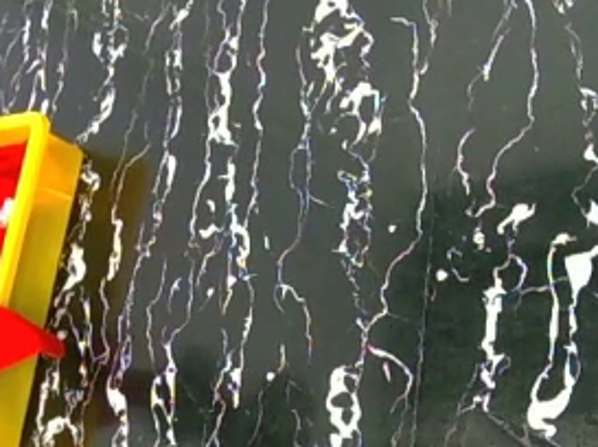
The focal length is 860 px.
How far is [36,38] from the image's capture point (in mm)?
896

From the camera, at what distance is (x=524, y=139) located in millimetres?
500

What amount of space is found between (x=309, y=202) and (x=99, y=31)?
34.6cm

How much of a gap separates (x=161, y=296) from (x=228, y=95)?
16.4 centimetres

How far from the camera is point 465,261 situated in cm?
49.9

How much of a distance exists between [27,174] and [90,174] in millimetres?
64

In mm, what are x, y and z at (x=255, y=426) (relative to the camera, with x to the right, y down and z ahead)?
(-29, 135, 561)

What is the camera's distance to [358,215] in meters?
0.558

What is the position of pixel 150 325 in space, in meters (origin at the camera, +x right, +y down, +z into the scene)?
(-0.116, 0.079, 0.656)

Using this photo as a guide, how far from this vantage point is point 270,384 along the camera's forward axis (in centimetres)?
56.3

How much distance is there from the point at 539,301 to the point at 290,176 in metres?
0.209

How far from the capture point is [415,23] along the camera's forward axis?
576 mm

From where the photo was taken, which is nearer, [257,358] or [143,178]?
[257,358]

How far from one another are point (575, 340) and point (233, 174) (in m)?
0.291

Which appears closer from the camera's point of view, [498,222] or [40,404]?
[498,222]

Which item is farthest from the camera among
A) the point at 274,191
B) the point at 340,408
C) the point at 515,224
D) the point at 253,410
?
the point at 274,191

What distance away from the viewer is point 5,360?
2.201ft

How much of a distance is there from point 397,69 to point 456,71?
1.75 inches

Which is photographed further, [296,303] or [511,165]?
[296,303]

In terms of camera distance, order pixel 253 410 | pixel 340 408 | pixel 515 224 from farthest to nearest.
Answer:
pixel 253 410 → pixel 340 408 → pixel 515 224

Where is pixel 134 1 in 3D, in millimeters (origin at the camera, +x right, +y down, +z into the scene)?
(-150, -201, 793)

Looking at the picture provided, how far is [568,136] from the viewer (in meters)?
0.483

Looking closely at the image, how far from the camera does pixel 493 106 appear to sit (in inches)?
20.44
